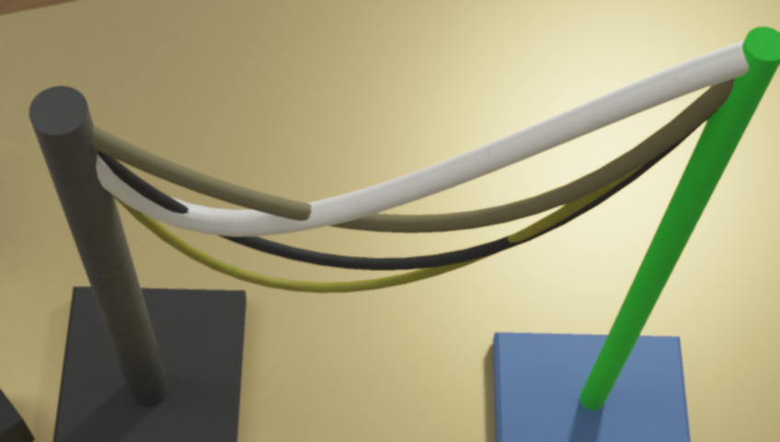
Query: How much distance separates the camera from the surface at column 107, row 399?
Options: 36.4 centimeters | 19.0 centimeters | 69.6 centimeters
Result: 69.6 centimeters
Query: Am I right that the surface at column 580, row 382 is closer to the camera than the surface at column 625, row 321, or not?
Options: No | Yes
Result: No
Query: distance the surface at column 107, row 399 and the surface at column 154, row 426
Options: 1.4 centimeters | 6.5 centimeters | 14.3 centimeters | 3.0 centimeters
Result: 3.0 centimeters
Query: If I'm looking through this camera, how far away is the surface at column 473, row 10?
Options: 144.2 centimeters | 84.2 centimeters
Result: 84.2 centimeters
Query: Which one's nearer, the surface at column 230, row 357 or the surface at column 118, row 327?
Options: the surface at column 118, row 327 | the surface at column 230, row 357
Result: the surface at column 118, row 327
